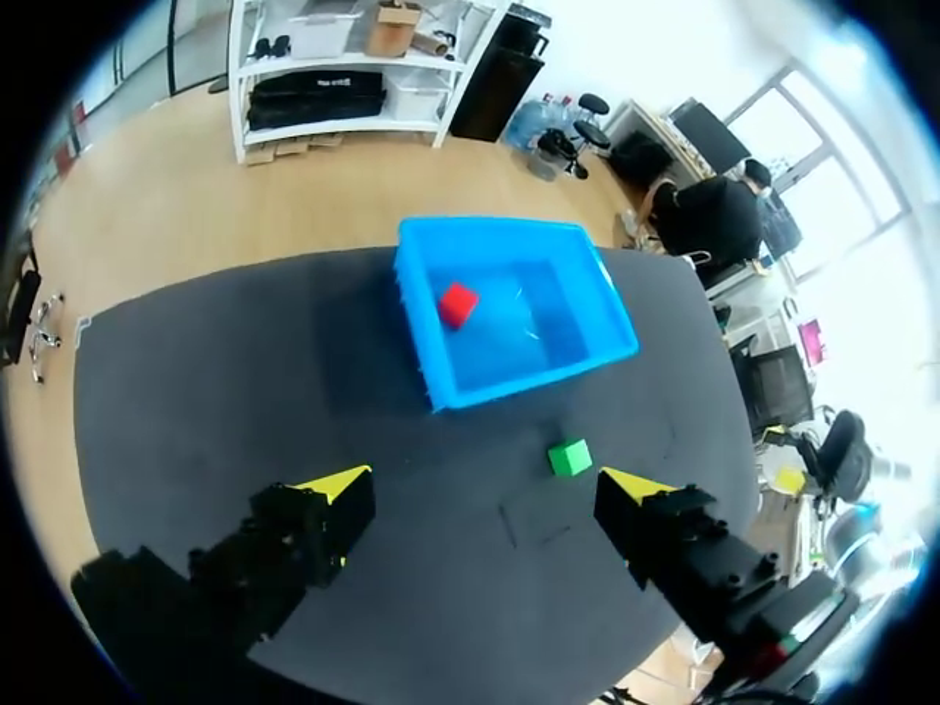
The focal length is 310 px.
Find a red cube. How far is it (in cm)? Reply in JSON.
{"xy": [458, 301], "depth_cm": 28.1}
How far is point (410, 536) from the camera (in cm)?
22.8
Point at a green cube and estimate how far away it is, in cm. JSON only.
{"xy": [569, 458], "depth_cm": 28.1}
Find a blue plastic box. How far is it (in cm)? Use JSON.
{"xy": [550, 319], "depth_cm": 36.1}
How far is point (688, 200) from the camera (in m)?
1.24
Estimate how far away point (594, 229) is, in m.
1.75
